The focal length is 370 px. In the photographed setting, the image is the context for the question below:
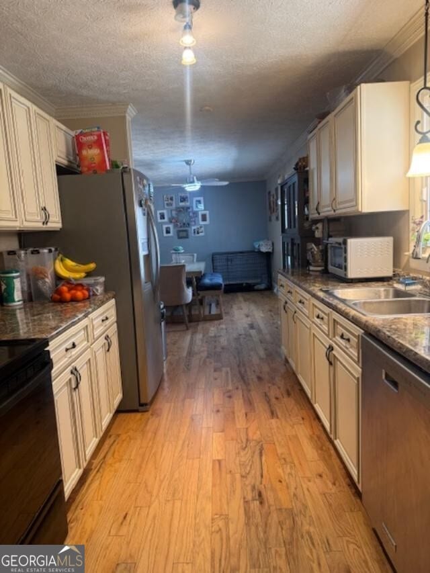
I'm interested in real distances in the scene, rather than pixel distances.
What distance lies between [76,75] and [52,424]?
2.36 m

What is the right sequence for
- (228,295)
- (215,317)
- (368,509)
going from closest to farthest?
1. (368,509)
2. (215,317)
3. (228,295)

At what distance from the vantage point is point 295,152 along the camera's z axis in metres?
5.29

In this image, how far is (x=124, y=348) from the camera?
279cm

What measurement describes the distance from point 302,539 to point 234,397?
143 cm

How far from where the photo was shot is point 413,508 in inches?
45.1

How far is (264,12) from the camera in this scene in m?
1.99

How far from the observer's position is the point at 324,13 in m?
2.03

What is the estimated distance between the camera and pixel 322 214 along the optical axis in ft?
10.0

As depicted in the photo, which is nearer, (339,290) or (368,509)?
(368,509)

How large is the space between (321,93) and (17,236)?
9.15 feet

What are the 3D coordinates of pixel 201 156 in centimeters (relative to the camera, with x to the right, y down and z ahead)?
(-21, -198, 566)

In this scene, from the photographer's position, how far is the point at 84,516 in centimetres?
175

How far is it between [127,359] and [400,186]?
7.26 feet

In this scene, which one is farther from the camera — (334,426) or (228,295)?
(228,295)

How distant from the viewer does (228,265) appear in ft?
27.3

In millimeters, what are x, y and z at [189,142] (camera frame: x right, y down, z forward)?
(-328, -1832, 4699)

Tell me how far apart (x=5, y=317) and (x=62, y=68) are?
5.64 ft

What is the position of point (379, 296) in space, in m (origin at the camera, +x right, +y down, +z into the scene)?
(1.02, 0.06, 2.29)

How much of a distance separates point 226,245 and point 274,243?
130 cm

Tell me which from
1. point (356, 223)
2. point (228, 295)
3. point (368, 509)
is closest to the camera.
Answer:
point (368, 509)

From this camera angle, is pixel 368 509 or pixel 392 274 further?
pixel 392 274

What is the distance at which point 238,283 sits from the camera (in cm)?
806
